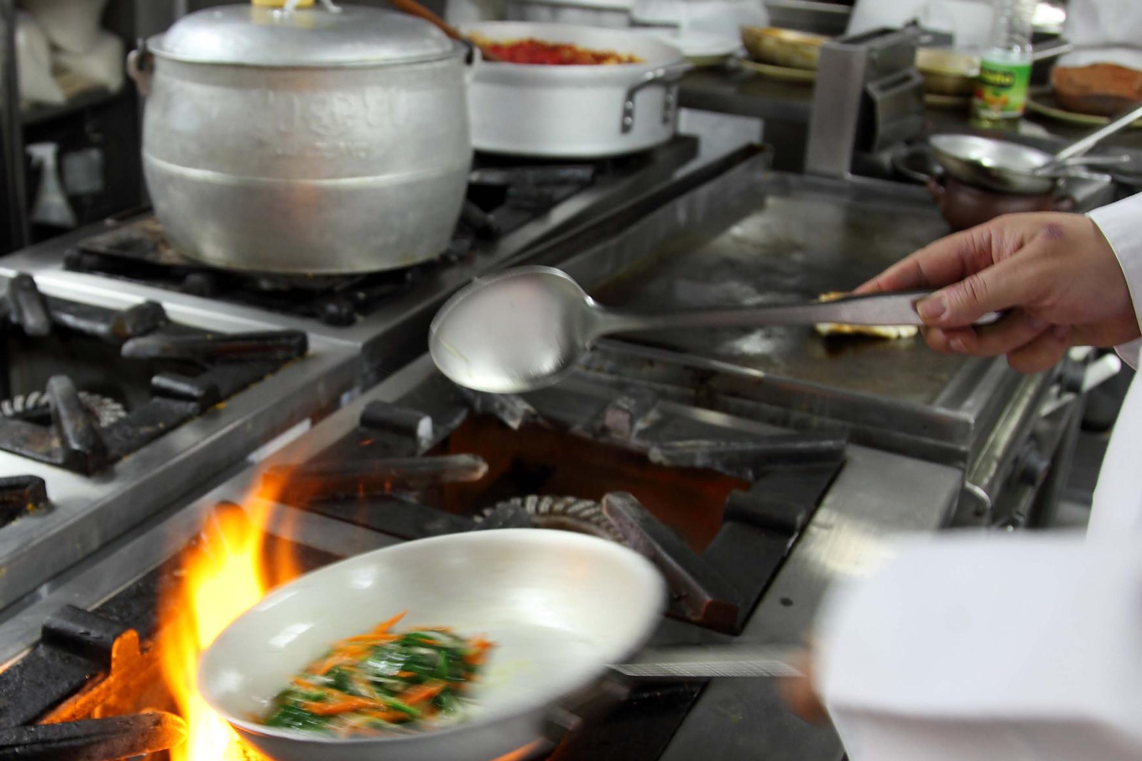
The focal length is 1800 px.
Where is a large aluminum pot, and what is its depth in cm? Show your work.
Position in the image: (305, 137)
Opposite edges: (142, 124), (470, 151)
Size in pixels = √((470 − 142)² + (151 − 124)²) = 329 px
Real size ≈ 31.5 cm
Depth = focal length × real size ÷ size in pixels = 1800 × 31.5 ÷ 329 = 172.3 cm
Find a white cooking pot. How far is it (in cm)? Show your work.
Position in the image: (574, 96)
Opposite edges: (470, 99), (676, 91)
Size in pixels = √((676 − 470)² + (99 − 91)²) = 206 px
Real size ≈ 26.2 cm
Depth = focal length × real size ÷ size in pixels = 1800 × 26.2 ÷ 206 = 228.9 cm
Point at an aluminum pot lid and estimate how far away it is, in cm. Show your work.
Position in the image: (302, 36)
Opposite edges: (153, 39), (457, 47)
Size in pixels = √((457 − 153)² + (47 − 39)²) = 304 px
Real size ≈ 28.8 cm
Depth = focal length × real size ÷ size in pixels = 1800 × 28.8 ÷ 304 = 170.5 cm
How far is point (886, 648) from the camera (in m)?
0.97
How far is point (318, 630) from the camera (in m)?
1.33
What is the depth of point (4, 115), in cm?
302.6
